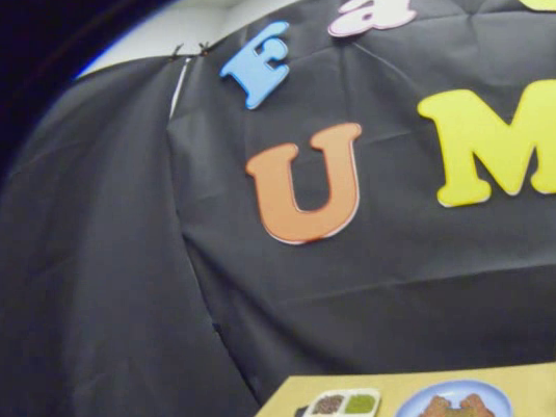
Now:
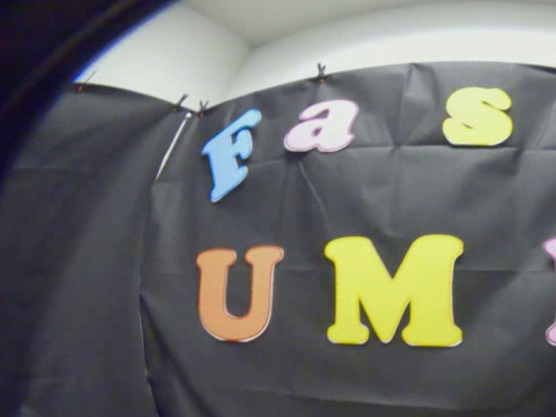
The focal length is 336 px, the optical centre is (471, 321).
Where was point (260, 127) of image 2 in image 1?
[289, 32]
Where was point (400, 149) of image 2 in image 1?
[476, 16]
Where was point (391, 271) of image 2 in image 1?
[506, 118]
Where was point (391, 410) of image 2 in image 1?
[529, 273]
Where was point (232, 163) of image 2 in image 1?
[265, 69]
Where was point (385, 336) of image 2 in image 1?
[511, 187]
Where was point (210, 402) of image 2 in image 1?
[296, 326]
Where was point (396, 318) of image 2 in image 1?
[522, 165]
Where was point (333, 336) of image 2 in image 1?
[445, 199]
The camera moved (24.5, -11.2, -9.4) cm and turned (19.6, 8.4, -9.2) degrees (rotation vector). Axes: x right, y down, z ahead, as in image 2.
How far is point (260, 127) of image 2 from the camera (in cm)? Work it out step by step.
Match in image 1: (289, 32)
Lens distortion: too large to triangulate
Depth by eye ~ 76.2 cm
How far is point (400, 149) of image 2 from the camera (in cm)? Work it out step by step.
Match in image 1: (476, 16)
Lens distortion: too large to triangulate
Depth by eye ~ 79.7 cm
